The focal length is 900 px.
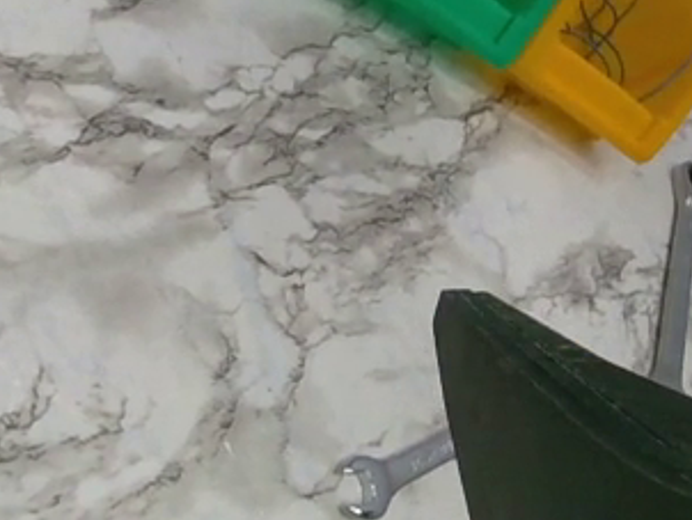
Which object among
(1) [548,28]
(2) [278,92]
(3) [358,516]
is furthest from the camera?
(1) [548,28]

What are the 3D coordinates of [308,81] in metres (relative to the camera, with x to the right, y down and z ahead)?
(-0.019, -0.087, 0.433)

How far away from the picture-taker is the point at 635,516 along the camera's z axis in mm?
89

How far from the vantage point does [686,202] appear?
24.55 inches

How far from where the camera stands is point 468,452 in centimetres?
13.9

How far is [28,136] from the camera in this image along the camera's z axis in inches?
12.63

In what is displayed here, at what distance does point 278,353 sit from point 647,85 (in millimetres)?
324

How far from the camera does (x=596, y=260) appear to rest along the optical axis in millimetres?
540

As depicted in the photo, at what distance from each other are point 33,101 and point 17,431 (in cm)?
12.5

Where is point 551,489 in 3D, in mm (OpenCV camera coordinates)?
(23, 26, 109)

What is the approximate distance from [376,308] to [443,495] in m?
0.084

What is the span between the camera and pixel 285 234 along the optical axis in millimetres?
389

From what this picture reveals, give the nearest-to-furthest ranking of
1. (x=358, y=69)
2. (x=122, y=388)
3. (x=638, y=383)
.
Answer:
1. (x=638, y=383)
2. (x=122, y=388)
3. (x=358, y=69)

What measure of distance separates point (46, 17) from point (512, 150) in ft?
0.921

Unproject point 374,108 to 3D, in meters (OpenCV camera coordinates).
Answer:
(0.014, -0.077, 0.458)

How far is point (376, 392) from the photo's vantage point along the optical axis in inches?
15.43

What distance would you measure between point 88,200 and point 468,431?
0.227m

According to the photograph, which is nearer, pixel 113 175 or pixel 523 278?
pixel 113 175

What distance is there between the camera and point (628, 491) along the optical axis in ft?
0.295

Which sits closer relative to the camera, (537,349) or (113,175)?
(537,349)

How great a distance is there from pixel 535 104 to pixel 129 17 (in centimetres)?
27.7

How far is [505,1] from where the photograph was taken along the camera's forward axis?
19.84 inches

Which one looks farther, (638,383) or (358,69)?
(358,69)
